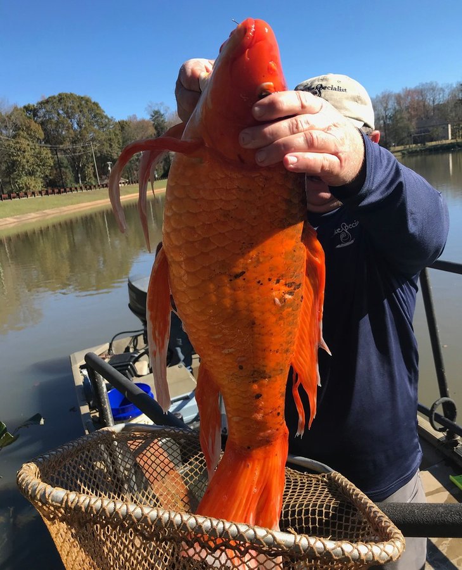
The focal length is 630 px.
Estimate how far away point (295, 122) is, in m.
0.790
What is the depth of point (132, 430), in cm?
111.5
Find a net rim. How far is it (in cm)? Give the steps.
Position in the image: (203, 522)
Edges: (19, 474), (400, 553)
Apparent size = √((400 - 19)² + (553 - 474)²) = 389 px
Physical size ≈ 44.0 cm
Distance = focal length · physical size / apparent size = 630 · 44.0 / 389 = 71.3 cm
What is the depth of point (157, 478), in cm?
115.2
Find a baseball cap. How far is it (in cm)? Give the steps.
Position in the image: (343, 97)
Edges: (307, 79), (373, 115)
Apparent size = √((373 - 307)² + (115 - 79)²) = 75 px
Physical size ≈ 14.5 cm
Distance = focal length · physical size / apparent size = 630 · 14.5 / 75 = 121.8 cm
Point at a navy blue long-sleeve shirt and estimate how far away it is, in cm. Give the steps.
Position in the image: (372, 325)
Edges: (357, 484), (390, 152)
Apparent size = √((390 - 357)² + (484 - 152)²) = 334 px
Physical size ≈ 62.3 cm
Distance = focal length · physical size / apparent size = 630 · 62.3 / 334 = 117.5 cm
